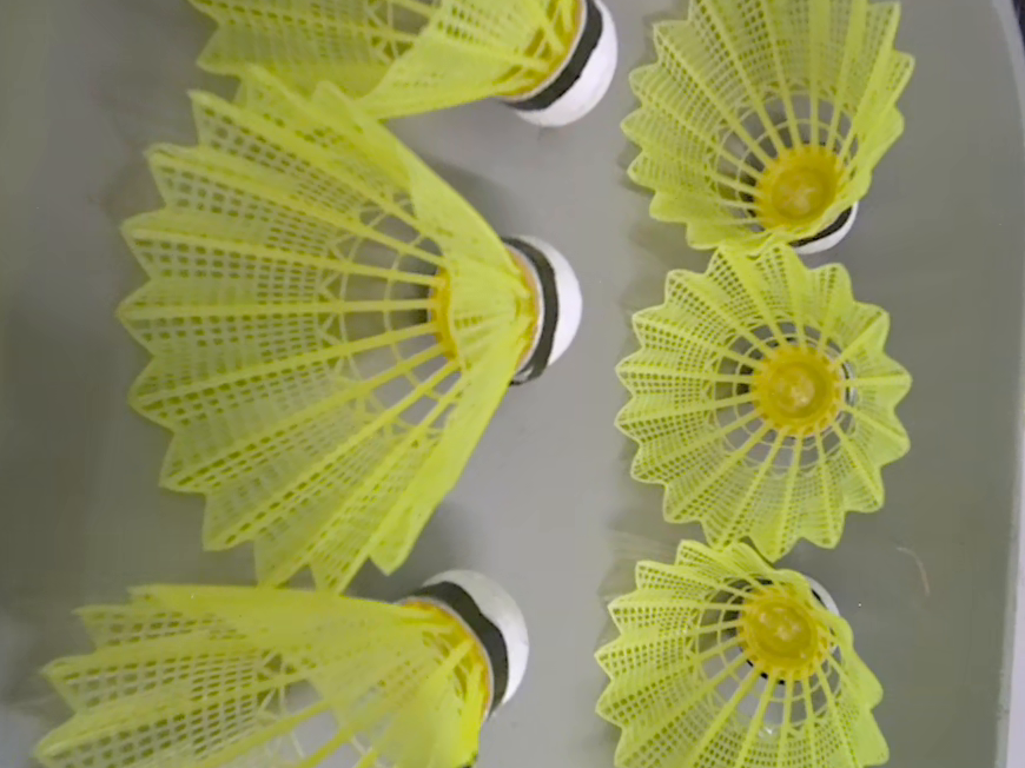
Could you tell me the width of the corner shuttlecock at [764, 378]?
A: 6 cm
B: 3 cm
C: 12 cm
A
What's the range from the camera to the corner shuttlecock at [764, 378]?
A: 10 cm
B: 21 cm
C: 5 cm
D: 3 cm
B
